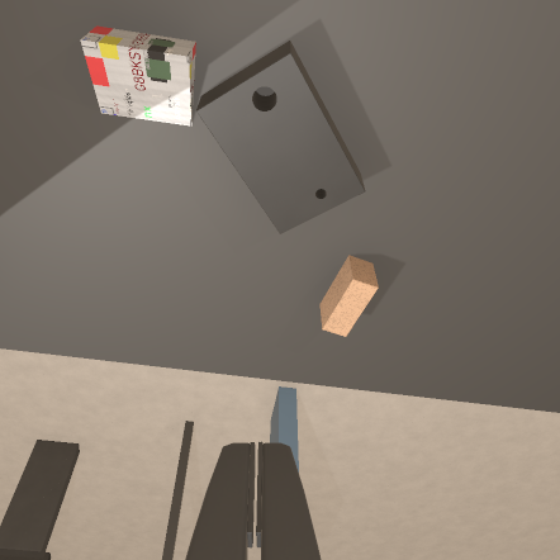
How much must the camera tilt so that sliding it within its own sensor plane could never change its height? ~37 deg.
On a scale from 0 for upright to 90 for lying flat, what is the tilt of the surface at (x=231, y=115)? ~90 deg.
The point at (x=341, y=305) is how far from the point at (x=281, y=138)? ~17.4 cm.
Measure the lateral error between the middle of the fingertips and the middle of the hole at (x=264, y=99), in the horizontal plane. ~1.3 cm.
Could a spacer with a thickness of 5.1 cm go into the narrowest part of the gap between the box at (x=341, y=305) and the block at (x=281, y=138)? Yes.
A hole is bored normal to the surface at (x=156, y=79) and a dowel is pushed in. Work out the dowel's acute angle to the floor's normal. ~32 deg.
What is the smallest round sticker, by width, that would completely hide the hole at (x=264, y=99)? ~1.8 cm.
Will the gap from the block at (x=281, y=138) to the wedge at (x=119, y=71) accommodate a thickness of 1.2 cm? No.
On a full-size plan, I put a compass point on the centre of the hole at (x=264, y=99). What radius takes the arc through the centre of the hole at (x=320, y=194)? ~9.1 cm.
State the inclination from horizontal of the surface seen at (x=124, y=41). ~89 deg.
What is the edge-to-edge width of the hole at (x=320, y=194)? ~0.9 cm.
